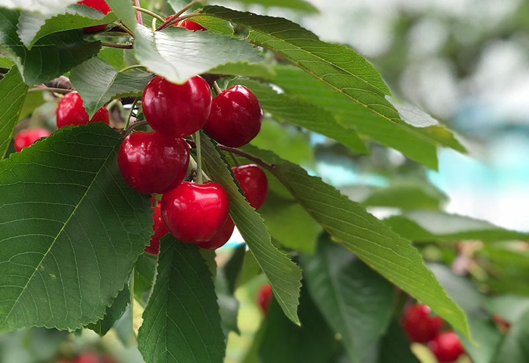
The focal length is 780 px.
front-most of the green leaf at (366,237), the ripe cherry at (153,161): the ripe cherry
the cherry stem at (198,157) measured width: 2 millimetres
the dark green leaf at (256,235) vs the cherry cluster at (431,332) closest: the dark green leaf
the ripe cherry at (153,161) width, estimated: 22 millimetres
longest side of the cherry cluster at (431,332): 47 millimetres
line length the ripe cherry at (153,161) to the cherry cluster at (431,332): 326 millimetres
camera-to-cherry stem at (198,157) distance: 260 millimetres
